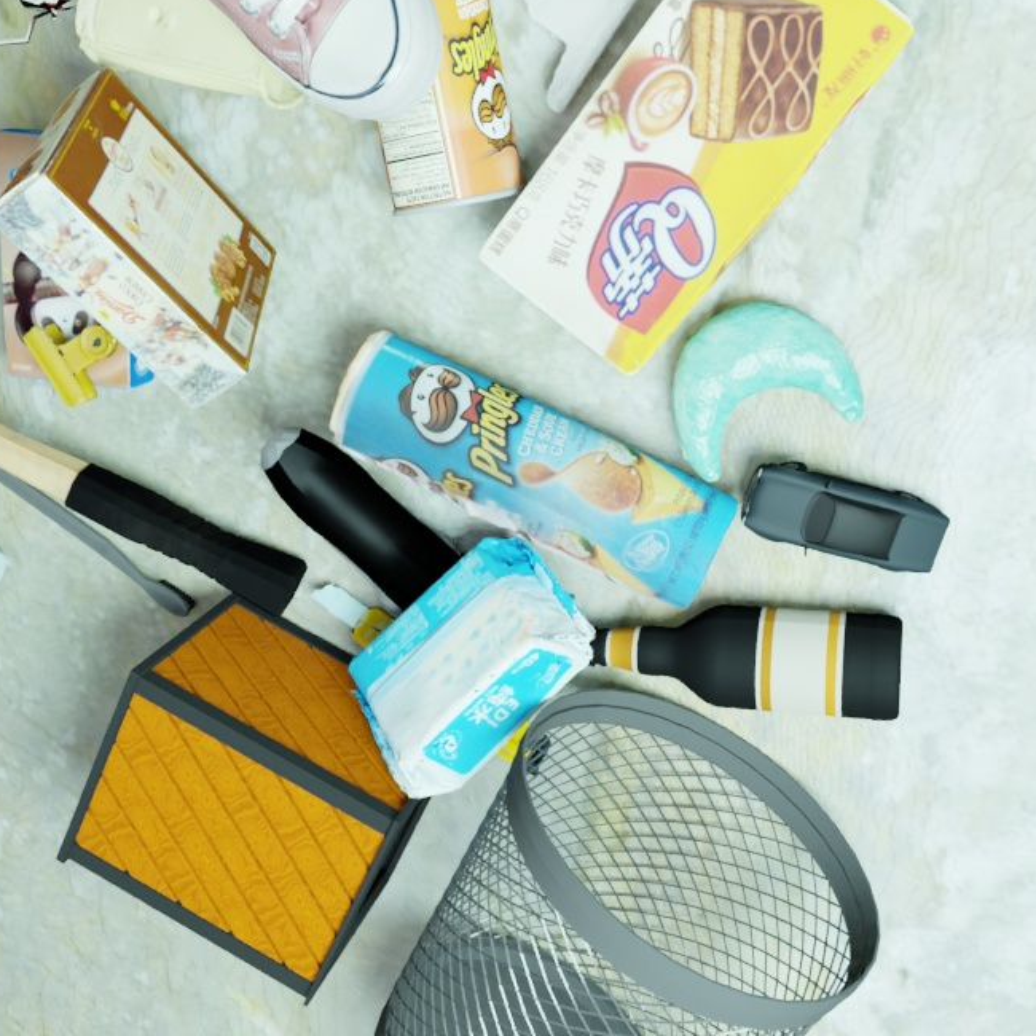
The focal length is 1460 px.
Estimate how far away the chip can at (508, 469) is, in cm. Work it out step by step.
Edges: (343, 379), (714, 557)
True span across the line of sight: about 23.4 cm
Span in the image = sqrt((714 - 343)^2 + (557 - 379)^2) = 411 px
Depth = focal length * true span / span in the image = 1460 * 23.4 / 411 = 83.1 cm
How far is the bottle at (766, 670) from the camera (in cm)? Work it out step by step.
Edges: (592, 646), (901, 666)
True span across the line of sight: about 17.8 cm
Span in the image = sqrt((901 - 592)^2 + (666 - 646)^2) = 310 px
Depth = focal length * true span / span in the image = 1460 * 17.8 / 310 = 83.8 cm
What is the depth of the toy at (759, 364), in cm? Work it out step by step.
Edges: (674, 426), (846, 350)
True span across the line of sight: about 10.3 cm
Span in the image = sqrt((846 - 674)^2 + (426 - 350)^2) = 188 px
Depth = focal length * true span / span in the image = 1460 * 10.3 / 188 = 80.0 cm
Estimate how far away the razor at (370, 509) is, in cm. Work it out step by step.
Edges: (271, 437), (432, 584)
True span across the line of sight: about 12.7 cm
Span in the image = sqrt((432 - 271)^2 + (584 - 437)^2) = 218 px
Depth = focal length * true span / span in the image = 1460 * 12.7 / 218 = 85.1 cm
